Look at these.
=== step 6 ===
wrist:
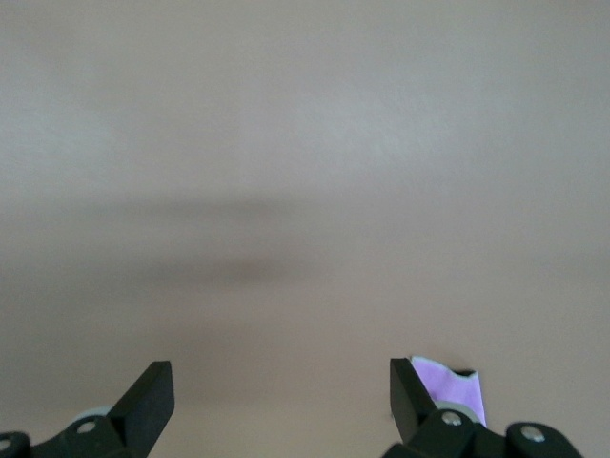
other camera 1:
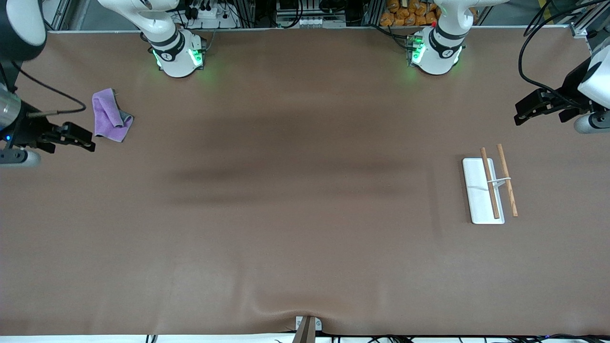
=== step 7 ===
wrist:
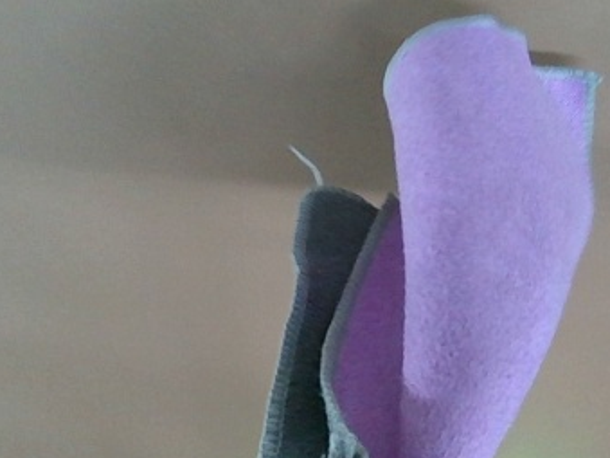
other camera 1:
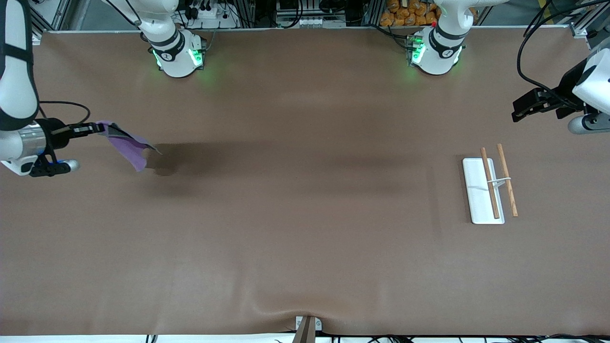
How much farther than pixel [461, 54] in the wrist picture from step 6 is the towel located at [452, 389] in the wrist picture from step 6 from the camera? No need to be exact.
Relative to pixel [461, 54] in the wrist picture from step 6, the towel located at [452, 389] in the wrist picture from step 6 is further back by 81 mm.

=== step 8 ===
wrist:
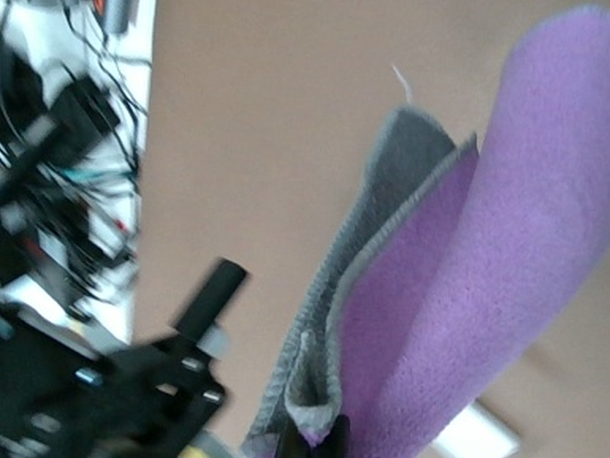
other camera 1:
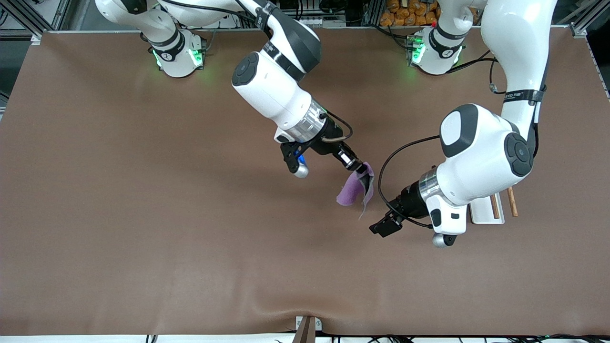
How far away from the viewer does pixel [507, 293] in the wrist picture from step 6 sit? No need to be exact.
In camera coordinates, pixel [507, 293] in the wrist picture from step 6 has a depth of 559 mm.

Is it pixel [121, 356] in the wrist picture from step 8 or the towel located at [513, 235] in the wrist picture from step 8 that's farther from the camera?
For pixel [121, 356] in the wrist picture from step 8 versus the towel located at [513, 235] in the wrist picture from step 8, the deeper object is pixel [121, 356] in the wrist picture from step 8.

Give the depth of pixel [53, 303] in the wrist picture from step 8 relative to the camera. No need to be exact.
Relative to the camera, pixel [53, 303] in the wrist picture from step 8 sits at a depth of 1205 mm.

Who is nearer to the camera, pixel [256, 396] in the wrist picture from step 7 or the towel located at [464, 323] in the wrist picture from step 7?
Weighing pixel [256, 396] in the wrist picture from step 7 against the towel located at [464, 323] in the wrist picture from step 7 for camera distance, the nearer is the towel located at [464, 323] in the wrist picture from step 7.

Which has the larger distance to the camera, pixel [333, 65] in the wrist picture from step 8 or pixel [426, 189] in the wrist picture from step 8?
Measured from the camera, the farther of pixel [333, 65] in the wrist picture from step 8 and pixel [426, 189] in the wrist picture from step 8 is pixel [333, 65] in the wrist picture from step 8.

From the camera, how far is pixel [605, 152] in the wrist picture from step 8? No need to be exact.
The estimated depth of pixel [605, 152] in the wrist picture from step 8 from the camera is 167 mm.

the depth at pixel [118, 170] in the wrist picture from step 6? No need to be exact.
The estimated depth of pixel [118, 170] in the wrist picture from step 6 from the camera is 532 mm.

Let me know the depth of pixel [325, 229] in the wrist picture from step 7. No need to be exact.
The range from the camera to pixel [325, 229] in the wrist picture from step 7 is 217 mm.

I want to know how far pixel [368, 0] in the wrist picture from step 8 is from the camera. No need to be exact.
Pixel [368, 0] in the wrist picture from step 8 is at a depth of 475 mm.

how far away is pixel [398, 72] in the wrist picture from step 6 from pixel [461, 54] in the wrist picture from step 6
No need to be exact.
The real-world distance between pixel [461, 54] in the wrist picture from step 6 and pixel [398, 72] in the wrist picture from step 6 is approximately 87 mm.

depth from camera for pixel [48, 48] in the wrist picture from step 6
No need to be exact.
In camera coordinates, pixel [48, 48] in the wrist picture from step 6 has a depth of 502 mm.

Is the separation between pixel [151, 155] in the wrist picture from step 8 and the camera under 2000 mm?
yes

